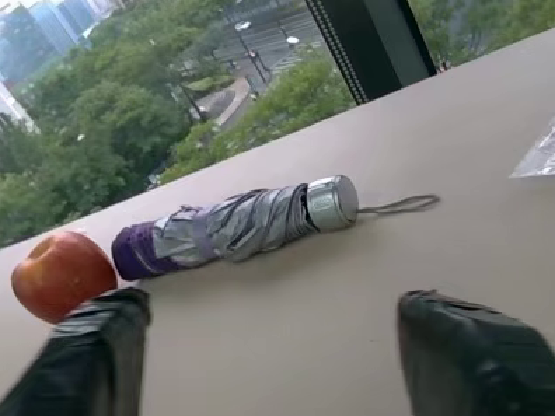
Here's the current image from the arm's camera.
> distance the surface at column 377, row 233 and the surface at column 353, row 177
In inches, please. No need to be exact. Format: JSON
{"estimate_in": 3}
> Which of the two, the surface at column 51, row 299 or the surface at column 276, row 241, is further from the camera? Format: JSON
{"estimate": "surface at column 51, row 299"}
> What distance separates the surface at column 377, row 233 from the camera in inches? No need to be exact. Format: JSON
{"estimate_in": 14}
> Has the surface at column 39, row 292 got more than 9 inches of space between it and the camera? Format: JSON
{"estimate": true}
